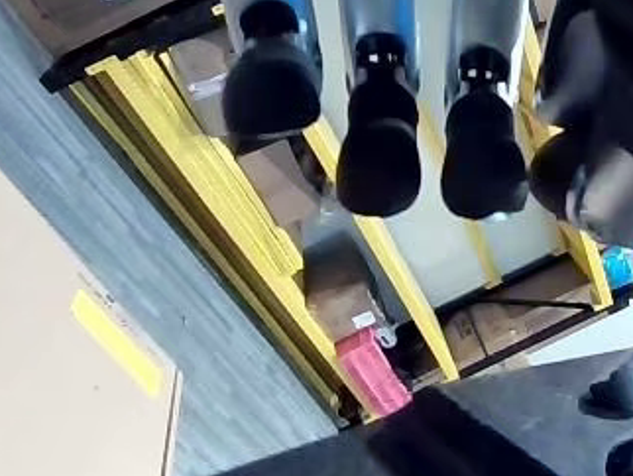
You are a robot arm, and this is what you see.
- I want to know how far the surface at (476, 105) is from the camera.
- 13.8 cm
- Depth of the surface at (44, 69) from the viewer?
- 161.3 cm
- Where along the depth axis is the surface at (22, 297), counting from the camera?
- 44.3 cm
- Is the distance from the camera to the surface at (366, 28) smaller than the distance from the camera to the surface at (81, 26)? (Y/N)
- Y
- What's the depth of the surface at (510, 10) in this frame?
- 12.8 cm
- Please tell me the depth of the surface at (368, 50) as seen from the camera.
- 13.9 cm
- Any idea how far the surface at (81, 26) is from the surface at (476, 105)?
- 162.8 cm
